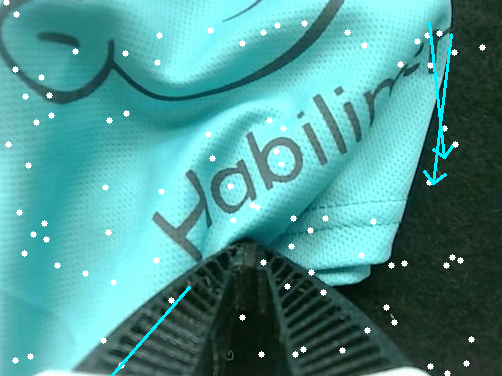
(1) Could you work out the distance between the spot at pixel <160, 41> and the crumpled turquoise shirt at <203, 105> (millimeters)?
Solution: 23 millimeters
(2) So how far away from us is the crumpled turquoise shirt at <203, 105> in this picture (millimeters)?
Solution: 136 millimeters
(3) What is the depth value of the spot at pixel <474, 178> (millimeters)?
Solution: 136 millimeters
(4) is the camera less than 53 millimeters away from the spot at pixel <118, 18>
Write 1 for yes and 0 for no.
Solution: 0
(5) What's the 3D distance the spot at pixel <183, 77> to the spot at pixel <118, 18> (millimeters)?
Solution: 24 millimeters
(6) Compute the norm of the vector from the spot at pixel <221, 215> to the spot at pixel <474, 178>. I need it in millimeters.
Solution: 80 millimeters
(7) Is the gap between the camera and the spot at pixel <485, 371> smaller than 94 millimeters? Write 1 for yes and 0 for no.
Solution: 0
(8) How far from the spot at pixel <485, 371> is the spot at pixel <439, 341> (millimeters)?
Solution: 15 millimeters
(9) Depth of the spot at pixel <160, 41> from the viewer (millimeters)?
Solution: 132 millimeters
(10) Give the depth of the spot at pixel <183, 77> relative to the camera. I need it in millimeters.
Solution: 132 millimeters
